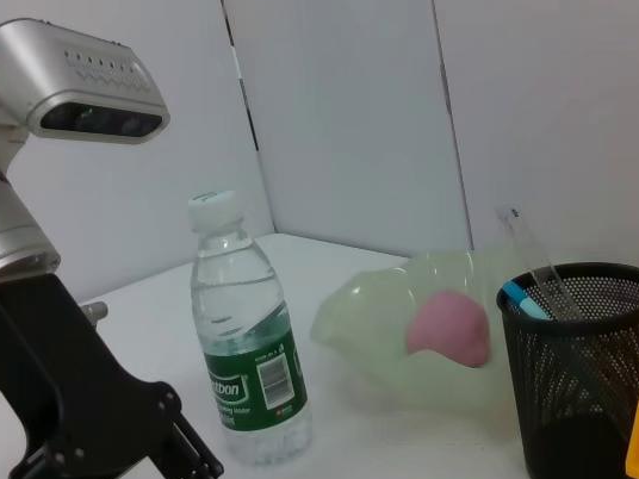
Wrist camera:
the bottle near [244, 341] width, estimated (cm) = 6
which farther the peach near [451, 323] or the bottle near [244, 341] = peach
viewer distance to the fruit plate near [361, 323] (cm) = 58
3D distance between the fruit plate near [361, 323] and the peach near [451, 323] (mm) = 86
